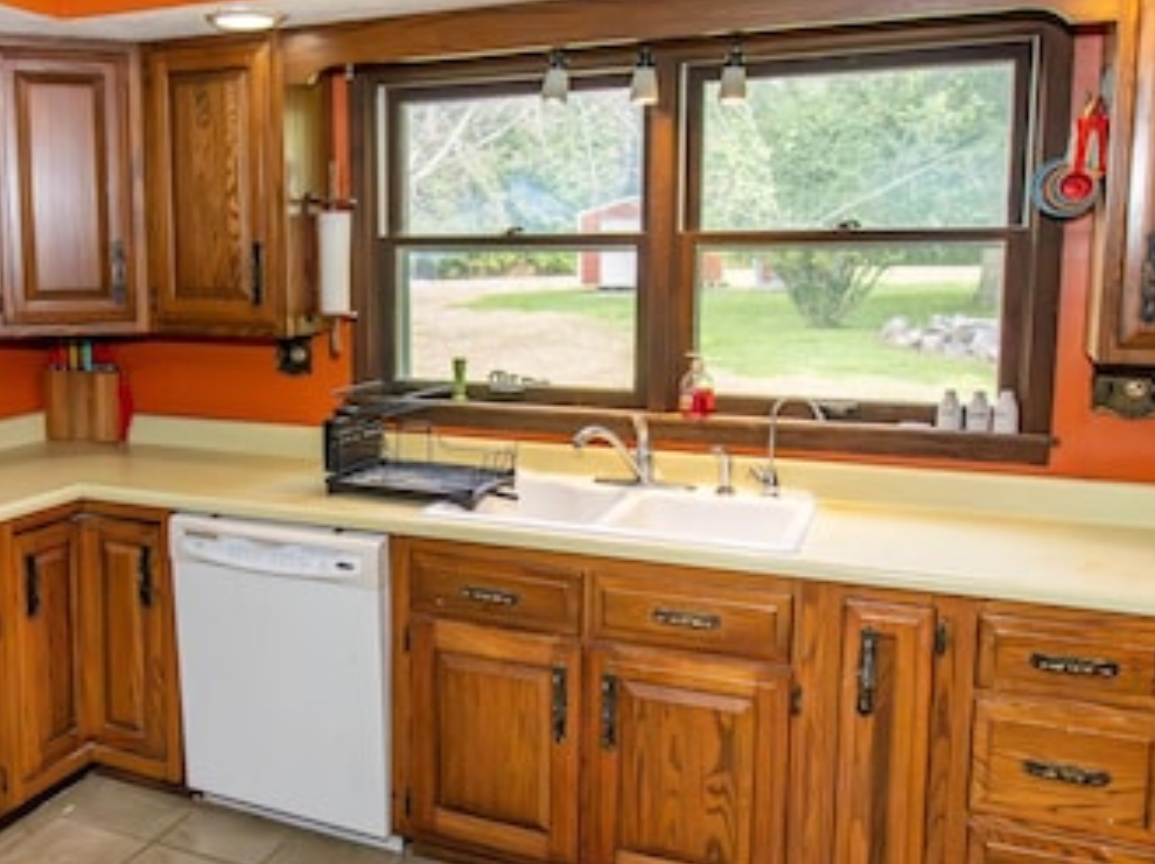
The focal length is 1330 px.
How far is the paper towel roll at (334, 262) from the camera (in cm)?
373.2
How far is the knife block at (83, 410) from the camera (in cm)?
432.4
